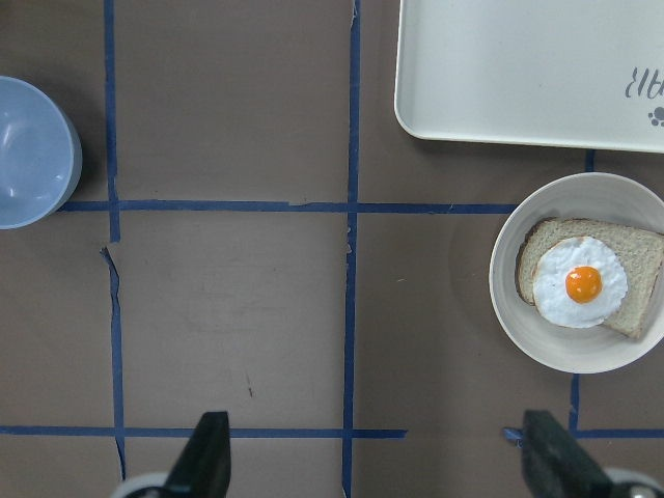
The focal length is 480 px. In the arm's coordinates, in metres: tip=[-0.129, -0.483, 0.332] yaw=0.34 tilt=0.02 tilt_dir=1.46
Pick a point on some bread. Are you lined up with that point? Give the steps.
Bread: at (637, 248)
Going straight down, the gripper lands at: (343, 278)
Gap right in the picture ~ 0.293 m
Gap up in the picture ~ 0.030 m
Picture right, in the arm's axes = (cos(yaw), sin(yaw)) = (cos(0.34), sin(0.34)) = (0.943, 0.333)
Picture up, in the arm's axes = (-sin(yaw), cos(yaw)) = (-0.333, 0.943)
Move = gap right * picture right + gap up * picture up = 0.293 * (0.943, 0.333) + 0.030 * (-0.333, 0.943) = (0.266, 0.126) m
New position = tip + move = (-0.129, -0.483) + (0.266, 0.126) = (0.137, -0.357) m
Distance to move = sqrt(0.266**2 + 0.126**2) = 0.294 m
Lined up (within 0.02 m)? 0.294 >= 0.02, so no
